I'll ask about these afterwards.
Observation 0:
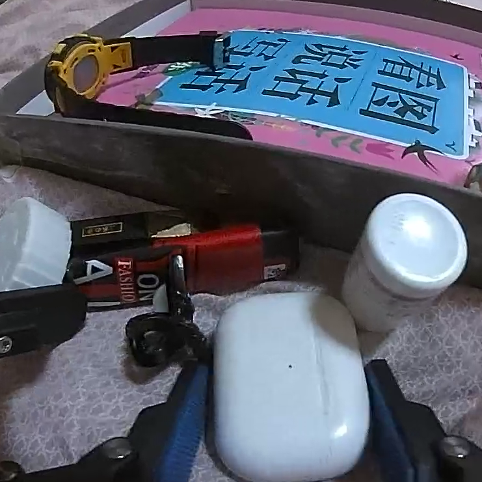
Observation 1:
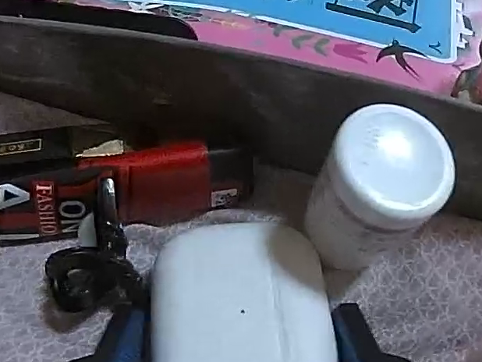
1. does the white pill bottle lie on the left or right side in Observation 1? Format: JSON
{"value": "right"}
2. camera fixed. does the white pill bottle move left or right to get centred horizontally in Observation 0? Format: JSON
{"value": "left"}
